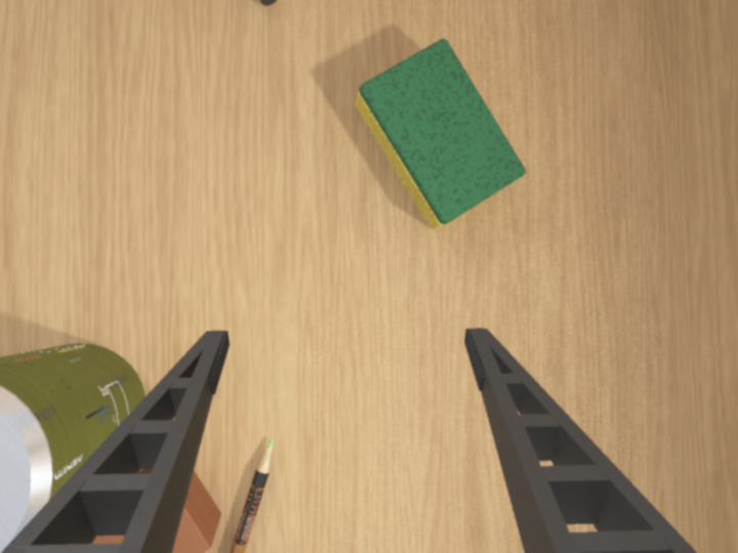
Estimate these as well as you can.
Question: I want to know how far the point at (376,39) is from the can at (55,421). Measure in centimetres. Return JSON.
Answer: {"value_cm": 25.1}

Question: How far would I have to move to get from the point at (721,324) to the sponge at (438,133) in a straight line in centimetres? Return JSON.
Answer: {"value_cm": 21.4}

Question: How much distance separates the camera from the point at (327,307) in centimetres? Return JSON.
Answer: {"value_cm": 30.1}

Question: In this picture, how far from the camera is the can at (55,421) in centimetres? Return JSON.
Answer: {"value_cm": 18.0}

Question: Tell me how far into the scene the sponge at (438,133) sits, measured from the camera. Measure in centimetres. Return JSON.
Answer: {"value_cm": 28.8}

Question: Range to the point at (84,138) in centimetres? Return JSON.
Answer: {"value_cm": 28.7}

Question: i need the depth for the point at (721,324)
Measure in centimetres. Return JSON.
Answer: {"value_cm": 33.6}

